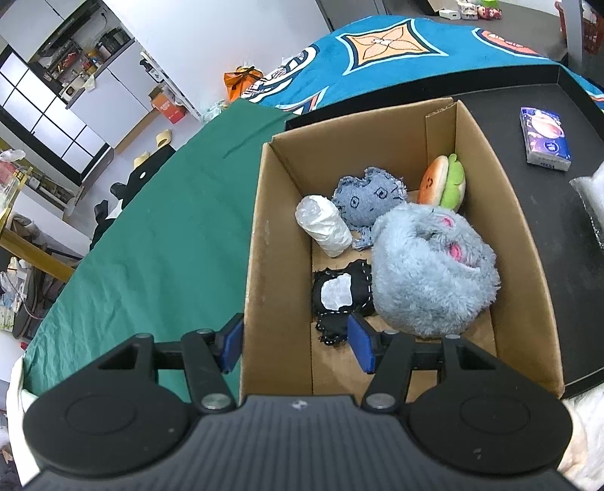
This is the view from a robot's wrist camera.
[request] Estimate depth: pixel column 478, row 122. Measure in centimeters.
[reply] ~23.1 cm
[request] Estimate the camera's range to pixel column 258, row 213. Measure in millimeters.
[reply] ~163 mm
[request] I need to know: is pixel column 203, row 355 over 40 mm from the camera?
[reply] yes
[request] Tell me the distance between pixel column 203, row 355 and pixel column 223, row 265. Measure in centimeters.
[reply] ~23.0 cm
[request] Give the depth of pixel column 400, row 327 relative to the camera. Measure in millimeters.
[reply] ~151 mm
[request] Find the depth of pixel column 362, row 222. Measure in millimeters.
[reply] ~216 mm
